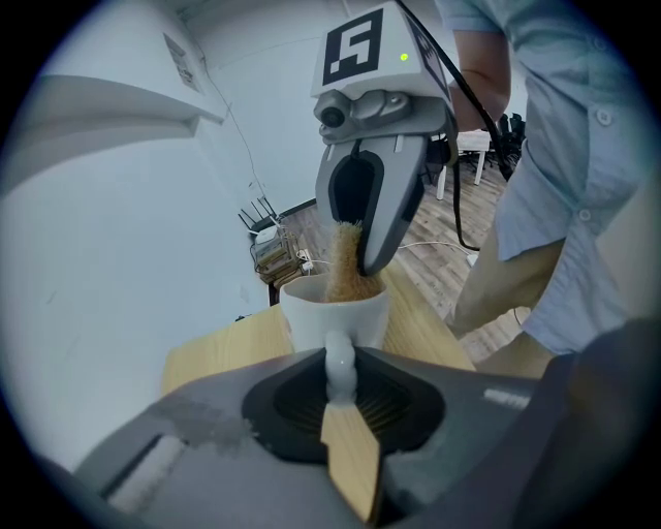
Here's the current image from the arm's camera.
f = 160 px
> Tell me how far into the scene point (441, 220) sits, measured from the camera. (Unit: millimeters) Digits only.
1183
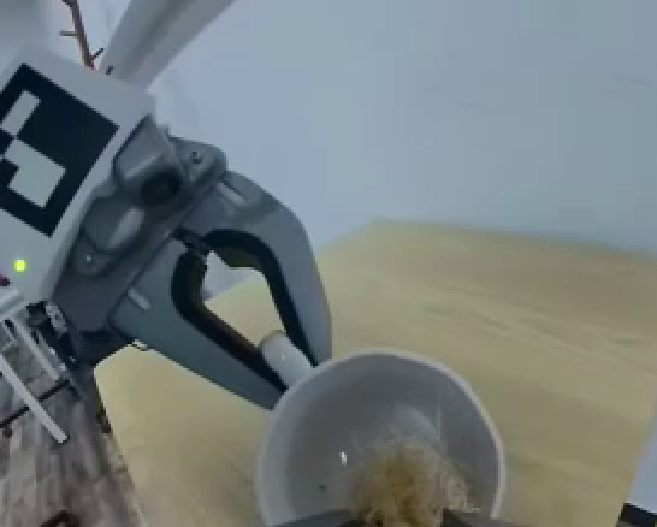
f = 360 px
> Tell me how far into the scene point (225, 133) sits, measured from the camera. (Unit: millimeters) Digits only.
1155
